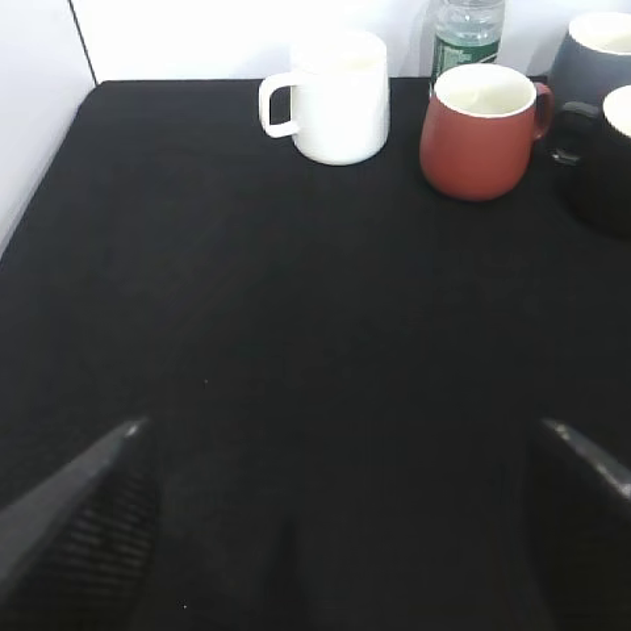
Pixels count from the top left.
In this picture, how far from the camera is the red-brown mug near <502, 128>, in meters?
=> approx. 0.477 meters
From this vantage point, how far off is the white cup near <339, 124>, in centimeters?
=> approx. 54.1 centimeters
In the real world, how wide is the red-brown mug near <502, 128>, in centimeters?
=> approx. 8.6 centimeters
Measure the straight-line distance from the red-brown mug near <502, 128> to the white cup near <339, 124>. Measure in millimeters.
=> approx. 136 millimeters
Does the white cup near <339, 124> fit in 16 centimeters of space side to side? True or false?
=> true
